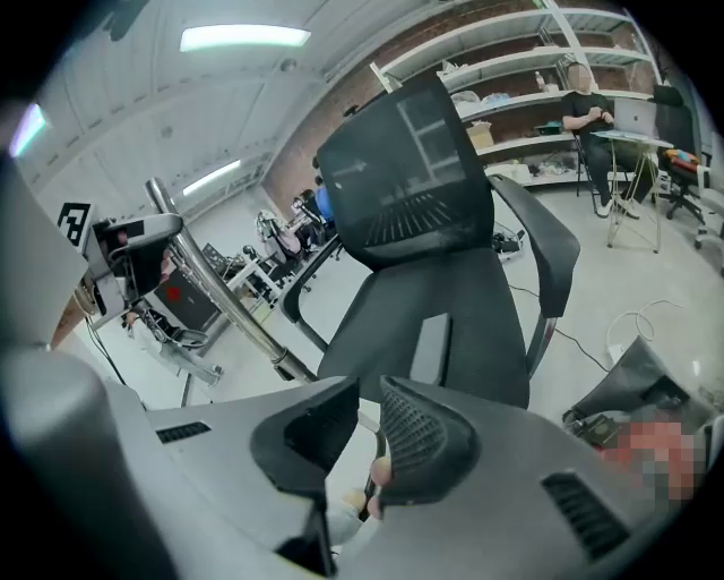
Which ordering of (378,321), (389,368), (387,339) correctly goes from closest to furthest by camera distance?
(389,368), (387,339), (378,321)

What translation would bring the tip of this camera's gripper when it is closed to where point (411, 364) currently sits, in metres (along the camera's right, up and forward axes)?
(0.099, -0.092, 0.227)

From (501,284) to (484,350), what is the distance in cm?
17.5

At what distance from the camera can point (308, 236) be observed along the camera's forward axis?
3907 mm

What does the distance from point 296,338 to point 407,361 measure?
5.561 feet

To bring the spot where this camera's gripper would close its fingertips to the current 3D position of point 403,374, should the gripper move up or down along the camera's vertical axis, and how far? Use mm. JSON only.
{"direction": "down", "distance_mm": 111}

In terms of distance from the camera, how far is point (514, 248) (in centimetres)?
89.2

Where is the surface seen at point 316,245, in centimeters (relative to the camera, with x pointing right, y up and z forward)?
(-122.0, 118.3, 396.9)

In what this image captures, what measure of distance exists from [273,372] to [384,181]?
1765mm

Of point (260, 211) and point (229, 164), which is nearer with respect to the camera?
point (260, 211)

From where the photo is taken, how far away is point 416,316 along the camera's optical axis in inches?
16.36

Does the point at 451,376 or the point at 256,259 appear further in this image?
the point at 256,259

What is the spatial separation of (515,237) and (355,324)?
3.992ft

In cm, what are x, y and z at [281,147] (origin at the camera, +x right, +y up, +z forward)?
(-204.7, 350.7, 310.0)

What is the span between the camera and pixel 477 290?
14.50 inches

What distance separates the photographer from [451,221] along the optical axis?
0.424m

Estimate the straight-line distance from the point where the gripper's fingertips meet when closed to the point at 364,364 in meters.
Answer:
0.312

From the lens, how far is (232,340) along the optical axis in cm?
272.2

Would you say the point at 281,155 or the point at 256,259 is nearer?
the point at 256,259

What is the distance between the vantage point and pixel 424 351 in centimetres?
31.6

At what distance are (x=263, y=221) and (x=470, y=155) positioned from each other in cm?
235.0

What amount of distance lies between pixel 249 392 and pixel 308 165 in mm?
4275

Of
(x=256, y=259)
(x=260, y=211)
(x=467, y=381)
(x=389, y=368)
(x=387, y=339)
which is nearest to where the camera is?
(x=467, y=381)

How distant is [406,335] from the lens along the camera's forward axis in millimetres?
391

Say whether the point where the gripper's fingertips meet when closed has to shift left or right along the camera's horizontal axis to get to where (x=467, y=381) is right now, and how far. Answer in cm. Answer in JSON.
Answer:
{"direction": "right", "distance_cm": 18.3}

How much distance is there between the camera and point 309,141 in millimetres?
2750

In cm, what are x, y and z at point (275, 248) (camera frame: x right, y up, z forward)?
(-120.7, 60.2, 207.1)
